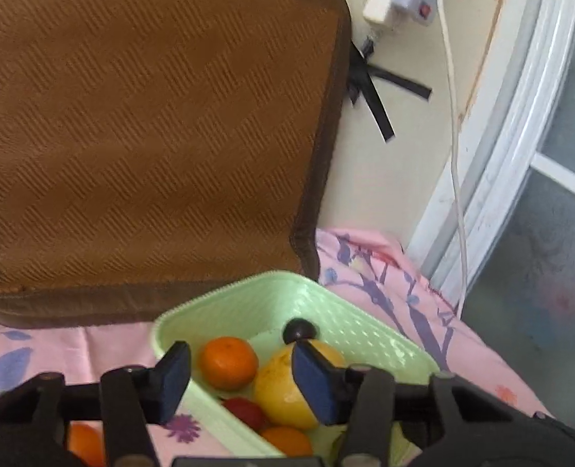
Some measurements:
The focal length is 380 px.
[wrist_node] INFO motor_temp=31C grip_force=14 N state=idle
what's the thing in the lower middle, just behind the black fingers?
It's a light green basket with fruit in it.
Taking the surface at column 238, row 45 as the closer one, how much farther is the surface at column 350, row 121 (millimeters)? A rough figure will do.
The difference in camera distance, the surface at column 350, row 121 minus the surface at column 238, row 45, is 132mm.
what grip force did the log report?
14 N
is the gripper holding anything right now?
It doesn't look like it's holding anything.
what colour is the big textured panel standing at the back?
It's brown.
